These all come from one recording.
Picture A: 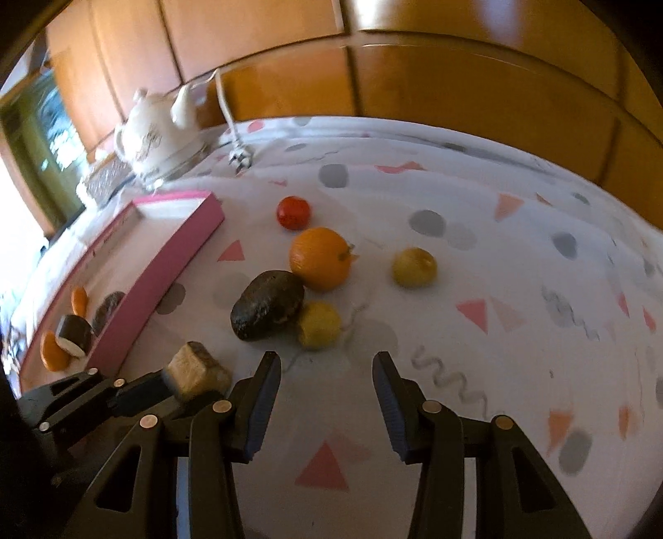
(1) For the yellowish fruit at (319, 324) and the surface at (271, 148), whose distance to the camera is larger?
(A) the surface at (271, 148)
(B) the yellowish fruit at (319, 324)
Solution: (A) the surface at (271, 148)
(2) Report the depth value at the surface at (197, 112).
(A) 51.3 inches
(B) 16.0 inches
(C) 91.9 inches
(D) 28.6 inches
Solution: (B) 16.0 inches
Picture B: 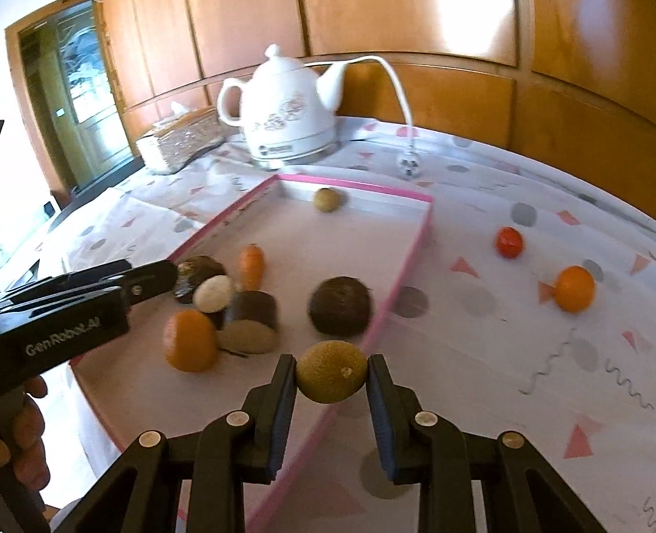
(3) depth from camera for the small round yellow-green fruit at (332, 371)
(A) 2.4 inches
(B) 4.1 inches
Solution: (B) 4.1 inches
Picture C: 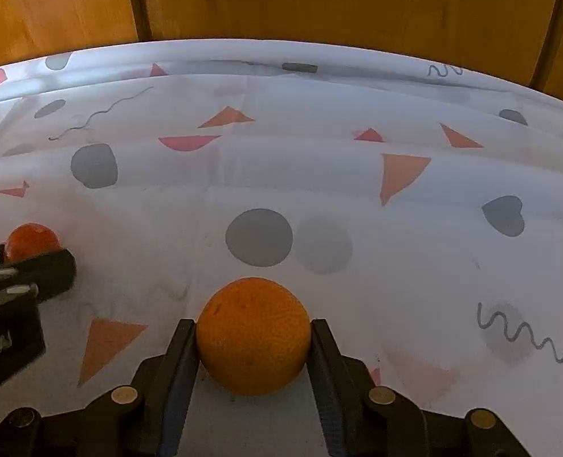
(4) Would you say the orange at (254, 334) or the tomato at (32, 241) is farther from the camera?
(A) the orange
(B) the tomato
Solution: (B) the tomato
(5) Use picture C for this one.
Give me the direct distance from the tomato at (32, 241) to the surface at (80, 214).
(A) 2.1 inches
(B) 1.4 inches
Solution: (B) 1.4 inches
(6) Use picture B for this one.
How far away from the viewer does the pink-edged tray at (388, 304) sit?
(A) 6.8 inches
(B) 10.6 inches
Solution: (A) 6.8 inches
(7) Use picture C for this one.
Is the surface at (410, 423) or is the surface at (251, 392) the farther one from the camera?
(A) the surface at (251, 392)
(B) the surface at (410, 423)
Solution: (A) the surface at (251, 392)
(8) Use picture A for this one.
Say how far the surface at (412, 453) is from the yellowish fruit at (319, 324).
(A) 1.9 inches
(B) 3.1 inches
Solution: (B) 3.1 inches
